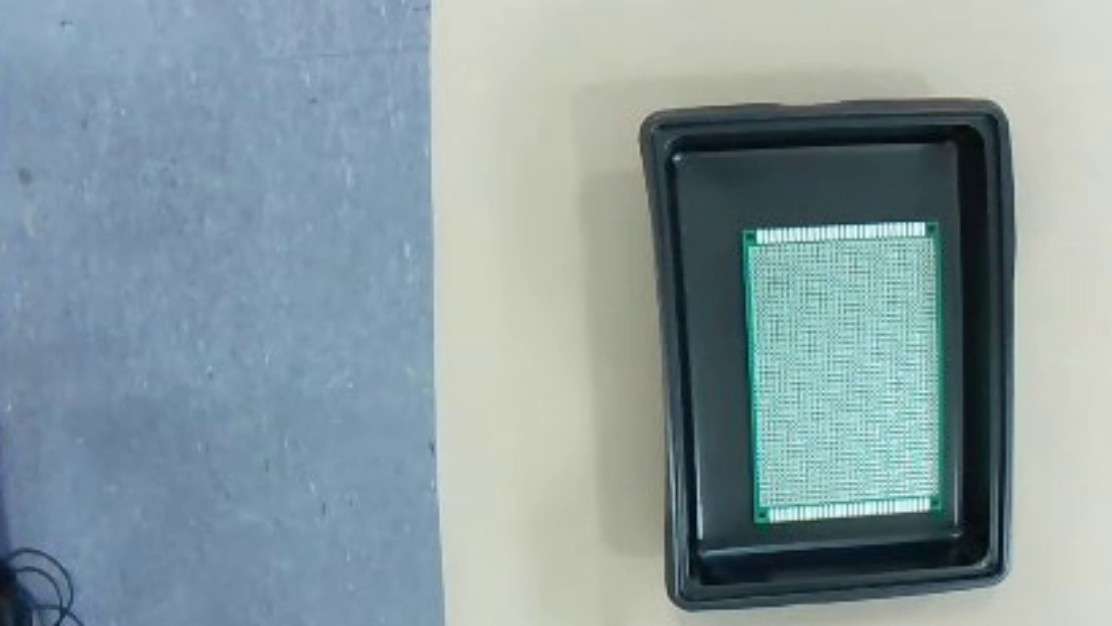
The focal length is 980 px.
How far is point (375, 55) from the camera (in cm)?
120.3
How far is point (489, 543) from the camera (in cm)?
40.8
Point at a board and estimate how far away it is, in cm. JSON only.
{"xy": [844, 372], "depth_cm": 38.2}
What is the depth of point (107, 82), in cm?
123.0
